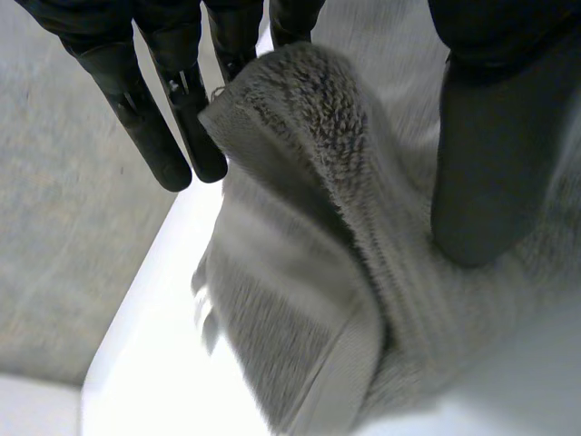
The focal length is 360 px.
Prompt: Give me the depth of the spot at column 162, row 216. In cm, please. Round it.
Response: roughly 63cm

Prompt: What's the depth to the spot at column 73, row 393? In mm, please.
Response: roughly 559mm

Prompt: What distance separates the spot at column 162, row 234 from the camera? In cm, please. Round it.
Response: roughly 59cm

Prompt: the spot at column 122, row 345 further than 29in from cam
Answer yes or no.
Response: no

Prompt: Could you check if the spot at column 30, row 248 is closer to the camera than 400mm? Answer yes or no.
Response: no

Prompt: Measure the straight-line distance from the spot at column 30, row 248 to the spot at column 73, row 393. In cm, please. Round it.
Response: roughly 24cm

